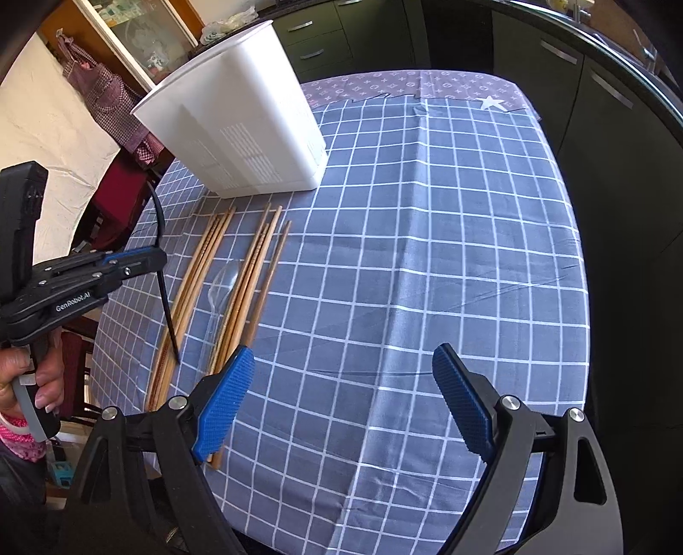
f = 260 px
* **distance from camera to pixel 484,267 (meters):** 0.169
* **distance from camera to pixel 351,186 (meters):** 0.230
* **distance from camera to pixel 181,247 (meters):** 0.274
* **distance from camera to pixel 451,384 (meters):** 0.088
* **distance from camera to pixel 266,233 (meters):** 0.236
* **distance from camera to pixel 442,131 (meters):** 0.227
